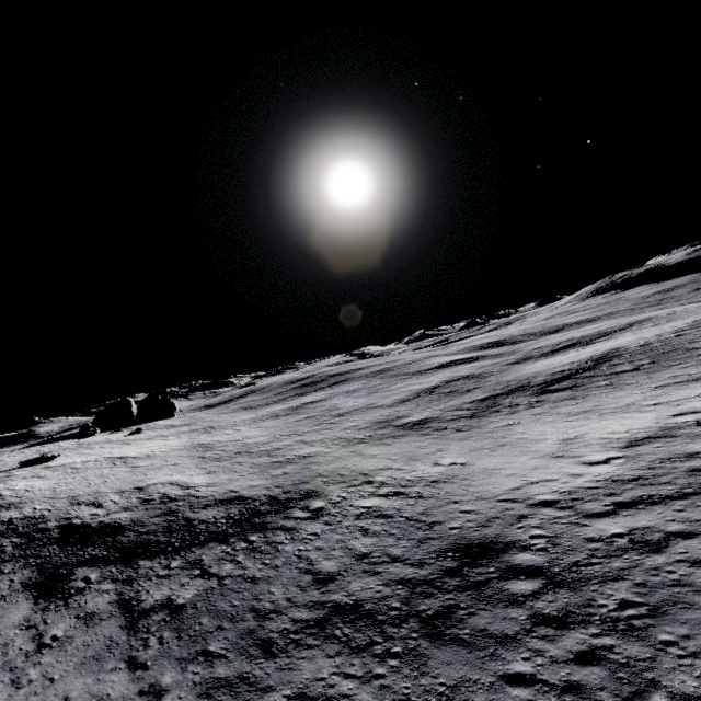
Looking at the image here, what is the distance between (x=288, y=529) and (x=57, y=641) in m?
10.4

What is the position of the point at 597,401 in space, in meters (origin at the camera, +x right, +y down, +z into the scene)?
(19.61, 4.04, 27.83)

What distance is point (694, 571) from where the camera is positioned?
10.4 metres

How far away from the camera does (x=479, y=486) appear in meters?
19.2

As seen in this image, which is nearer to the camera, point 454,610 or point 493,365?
point 454,610

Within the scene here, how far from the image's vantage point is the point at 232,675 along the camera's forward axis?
11508 millimetres

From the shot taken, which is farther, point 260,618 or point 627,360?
point 627,360

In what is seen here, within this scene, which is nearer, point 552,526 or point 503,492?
point 552,526

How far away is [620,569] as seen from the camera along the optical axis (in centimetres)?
1123

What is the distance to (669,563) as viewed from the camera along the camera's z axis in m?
10.9

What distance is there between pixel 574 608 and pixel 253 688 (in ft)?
33.0

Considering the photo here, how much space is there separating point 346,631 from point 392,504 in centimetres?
815

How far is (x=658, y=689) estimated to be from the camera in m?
7.82

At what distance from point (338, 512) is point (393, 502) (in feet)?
10.7

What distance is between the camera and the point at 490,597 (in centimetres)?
1168

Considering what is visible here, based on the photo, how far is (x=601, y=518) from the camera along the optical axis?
45.3 ft

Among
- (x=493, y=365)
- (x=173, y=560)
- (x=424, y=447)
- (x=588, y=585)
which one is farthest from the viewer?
(x=493, y=365)

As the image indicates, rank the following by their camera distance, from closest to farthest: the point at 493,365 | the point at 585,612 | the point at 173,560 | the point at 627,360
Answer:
the point at 585,612 < the point at 173,560 < the point at 627,360 < the point at 493,365

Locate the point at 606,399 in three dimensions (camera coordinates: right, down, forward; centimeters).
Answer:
(2020, 385, 2769)

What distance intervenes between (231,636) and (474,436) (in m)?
20.7

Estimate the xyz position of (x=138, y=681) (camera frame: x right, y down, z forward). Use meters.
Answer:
(-7.34, 11.48, 12.14)

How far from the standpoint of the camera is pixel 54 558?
2095 cm

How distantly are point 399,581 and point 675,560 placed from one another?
29.6ft
